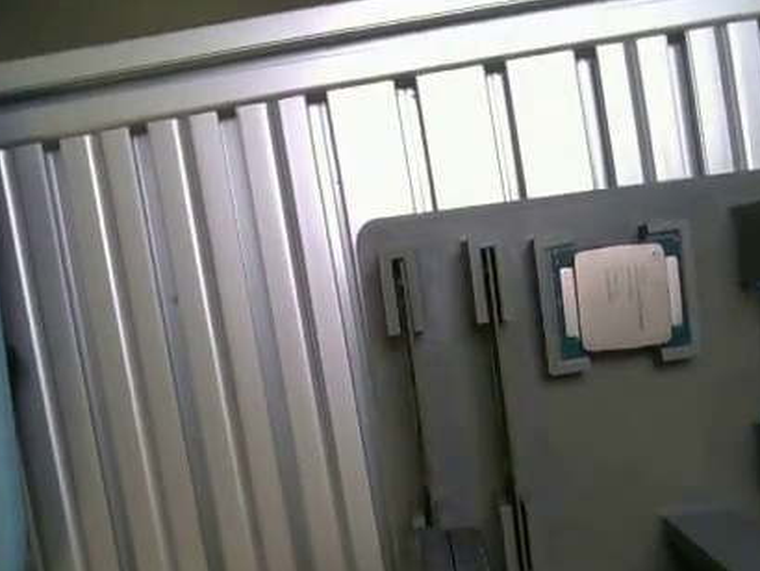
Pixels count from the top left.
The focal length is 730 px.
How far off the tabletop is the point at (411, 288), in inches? The point at (411, 288) is 1.2 inches above the tabletop.
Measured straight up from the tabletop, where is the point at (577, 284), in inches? Measured up from the tabletop, the point at (577, 284) is at 0.9 inches.
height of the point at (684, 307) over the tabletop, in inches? Relative to the tabletop, the height of the point at (684, 307) is 0.8 inches.
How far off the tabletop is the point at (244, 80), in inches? Relative to the tabletop, the height of the point at (244, 80) is 0.0 inches.
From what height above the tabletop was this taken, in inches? The camera is 12.8 inches above the tabletop.
